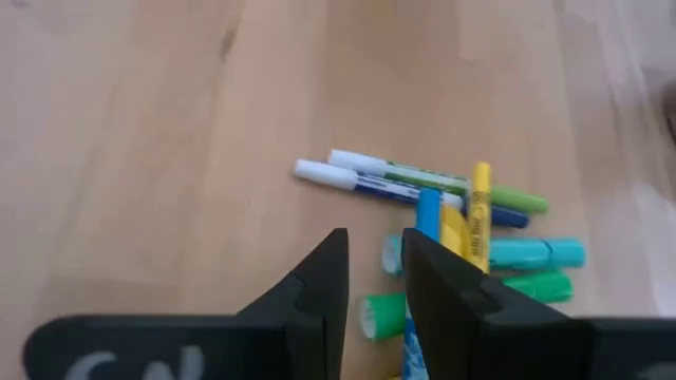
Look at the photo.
If the photo were mistakenly rotated 180 degrees and then flipped left-to-right, which side of centre would the yellow marker at column 480, row 196 be on, left or right?
right
Would light from a torch held at the white cap at column 322, row 173 have to travel right or left across the picture to reach the yellow marker at column 480, row 196?
right
